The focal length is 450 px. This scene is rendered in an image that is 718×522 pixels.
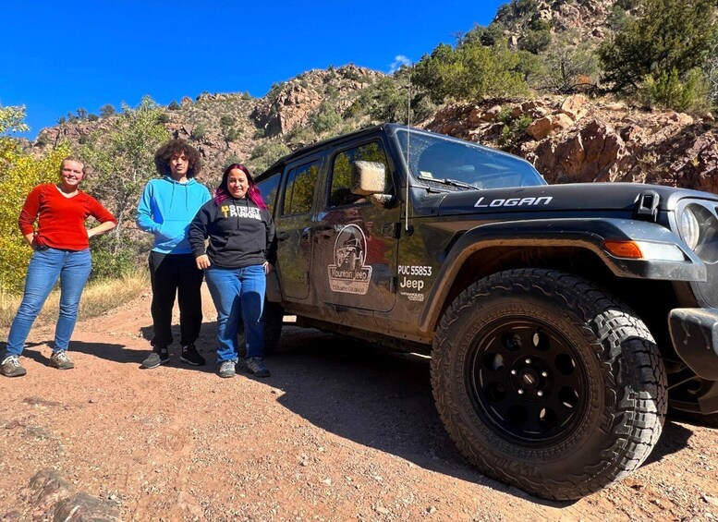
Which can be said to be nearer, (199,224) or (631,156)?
(199,224)

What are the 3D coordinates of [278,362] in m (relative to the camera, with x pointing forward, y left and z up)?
(4.10, 0.74, -0.93)

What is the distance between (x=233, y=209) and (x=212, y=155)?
49.9 metres

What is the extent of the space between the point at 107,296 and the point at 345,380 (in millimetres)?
7157

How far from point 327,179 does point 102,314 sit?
5.47m

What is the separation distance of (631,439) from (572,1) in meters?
53.0

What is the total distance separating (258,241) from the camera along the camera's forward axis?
12.3ft

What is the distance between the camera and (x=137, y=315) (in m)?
6.80

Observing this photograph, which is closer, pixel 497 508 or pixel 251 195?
pixel 497 508

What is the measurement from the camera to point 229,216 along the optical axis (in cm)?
365

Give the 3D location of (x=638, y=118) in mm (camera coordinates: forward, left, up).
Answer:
(11586, -7237, 3690)

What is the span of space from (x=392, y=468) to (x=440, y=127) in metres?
15.7

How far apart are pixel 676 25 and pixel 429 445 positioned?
20450 mm

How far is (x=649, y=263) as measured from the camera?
1632 mm

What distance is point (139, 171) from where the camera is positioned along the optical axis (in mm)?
22547

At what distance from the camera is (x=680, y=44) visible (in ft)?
53.0

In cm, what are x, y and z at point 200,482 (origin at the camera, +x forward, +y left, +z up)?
(187, 67, -93)

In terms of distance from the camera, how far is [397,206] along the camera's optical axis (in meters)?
2.76

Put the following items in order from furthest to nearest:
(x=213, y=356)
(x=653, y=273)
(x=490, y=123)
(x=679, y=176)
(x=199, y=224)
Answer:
(x=490, y=123) → (x=679, y=176) → (x=213, y=356) → (x=199, y=224) → (x=653, y=273)

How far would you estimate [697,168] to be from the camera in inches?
363

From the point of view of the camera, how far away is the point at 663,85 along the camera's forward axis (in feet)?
41.3

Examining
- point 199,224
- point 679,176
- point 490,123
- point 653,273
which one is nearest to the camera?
point 653,273

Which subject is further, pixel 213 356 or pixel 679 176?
pixel 679 176
